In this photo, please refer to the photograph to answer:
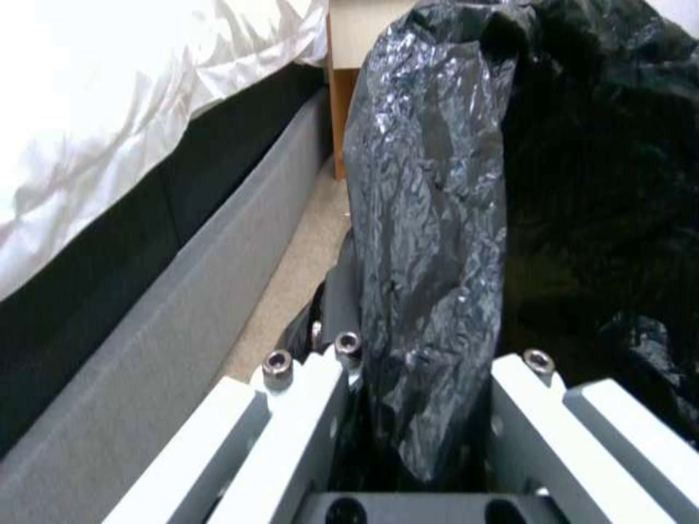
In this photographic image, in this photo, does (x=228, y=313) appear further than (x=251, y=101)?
No

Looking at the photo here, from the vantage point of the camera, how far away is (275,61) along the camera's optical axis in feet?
2.543

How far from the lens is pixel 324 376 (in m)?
0.088

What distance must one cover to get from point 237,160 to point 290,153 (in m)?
0.216

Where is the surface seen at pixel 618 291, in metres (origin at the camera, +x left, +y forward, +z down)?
(-0.152, 0.199, 0.013)

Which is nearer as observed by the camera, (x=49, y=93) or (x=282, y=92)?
(x=49, y=93)

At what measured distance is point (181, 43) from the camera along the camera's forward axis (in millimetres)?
463

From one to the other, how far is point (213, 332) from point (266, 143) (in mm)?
408

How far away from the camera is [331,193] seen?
1.160 m

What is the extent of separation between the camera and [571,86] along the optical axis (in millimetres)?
152

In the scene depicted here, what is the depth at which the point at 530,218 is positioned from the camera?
18.8 cm

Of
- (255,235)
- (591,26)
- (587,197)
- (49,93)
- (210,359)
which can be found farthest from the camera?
(255,235)

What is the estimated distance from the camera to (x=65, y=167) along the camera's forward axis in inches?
12.79

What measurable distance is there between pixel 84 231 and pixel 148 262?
0.108 m

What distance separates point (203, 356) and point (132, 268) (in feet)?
0.565

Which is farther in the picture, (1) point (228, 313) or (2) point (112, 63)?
(1) point (228, 313)

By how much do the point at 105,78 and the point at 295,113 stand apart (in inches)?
30.09

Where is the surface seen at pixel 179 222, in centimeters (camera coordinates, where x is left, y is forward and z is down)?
(27.5, 57.4, -4.6)

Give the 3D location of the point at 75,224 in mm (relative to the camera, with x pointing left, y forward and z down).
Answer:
(274, 353, -27)

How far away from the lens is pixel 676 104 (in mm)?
148

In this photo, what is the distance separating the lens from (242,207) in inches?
28.05

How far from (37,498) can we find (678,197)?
546 mm

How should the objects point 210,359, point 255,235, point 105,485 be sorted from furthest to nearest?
point 255,235 > point 210,359 > point 105,485
